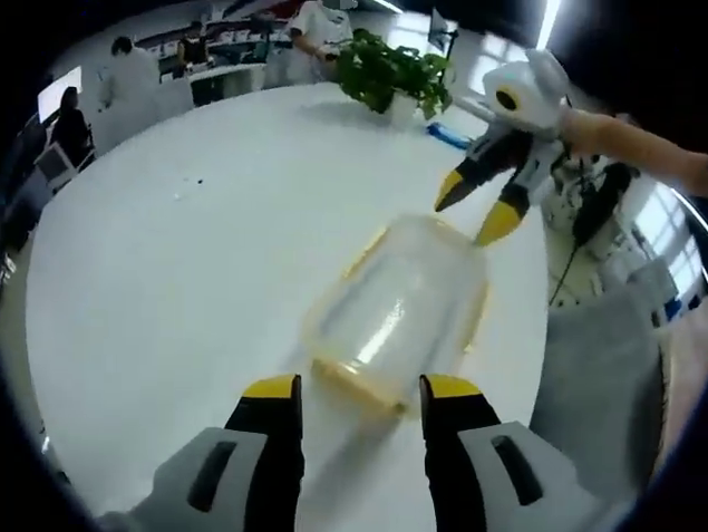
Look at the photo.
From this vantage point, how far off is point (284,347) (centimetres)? I'd estimate 19.8 cm.
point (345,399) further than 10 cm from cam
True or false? True
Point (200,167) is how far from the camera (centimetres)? Roughly 34.5 cm.
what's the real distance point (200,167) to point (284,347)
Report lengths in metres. Roughly 0.370 m.
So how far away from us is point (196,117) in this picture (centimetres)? Roughly 52.5 cm.
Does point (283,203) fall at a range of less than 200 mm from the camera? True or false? False
